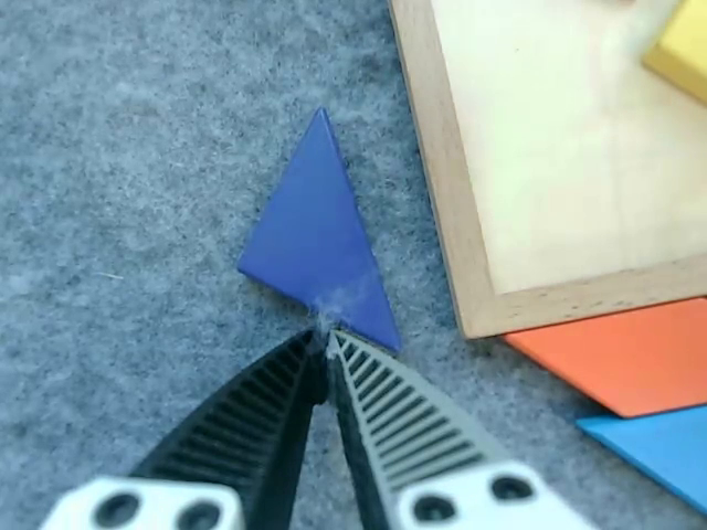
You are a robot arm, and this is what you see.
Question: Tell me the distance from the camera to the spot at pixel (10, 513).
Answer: 13.0 cm

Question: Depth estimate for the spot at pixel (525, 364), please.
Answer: 12.5 cm

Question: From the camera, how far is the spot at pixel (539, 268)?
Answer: 12.0 cm

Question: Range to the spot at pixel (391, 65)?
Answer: 13.2 cm

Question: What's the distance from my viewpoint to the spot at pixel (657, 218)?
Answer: 12.2 cm

